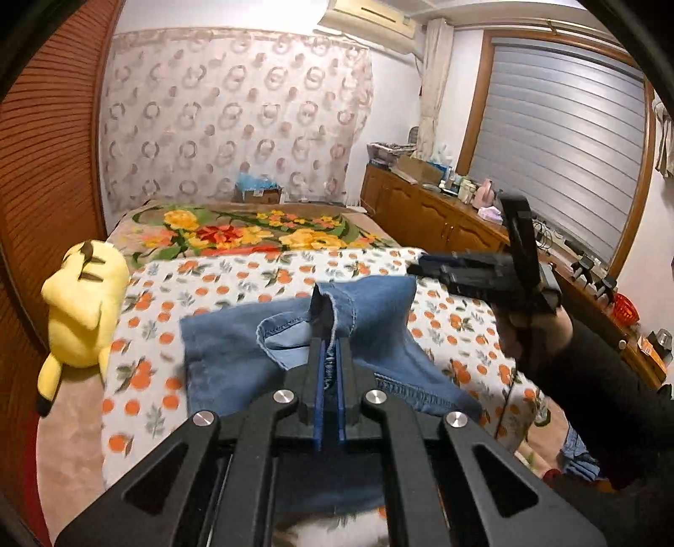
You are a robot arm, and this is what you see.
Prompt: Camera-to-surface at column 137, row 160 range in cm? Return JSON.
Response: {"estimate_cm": 135.6}

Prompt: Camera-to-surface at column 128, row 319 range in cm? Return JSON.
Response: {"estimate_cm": 27.4}

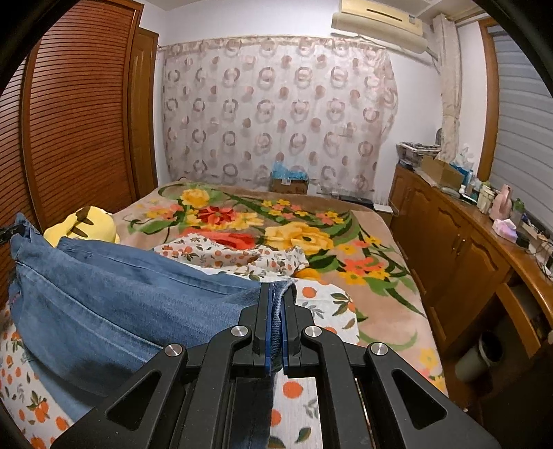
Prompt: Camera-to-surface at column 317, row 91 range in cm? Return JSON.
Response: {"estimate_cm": 145.5}

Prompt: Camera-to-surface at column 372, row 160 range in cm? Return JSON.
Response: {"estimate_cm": 166.3}

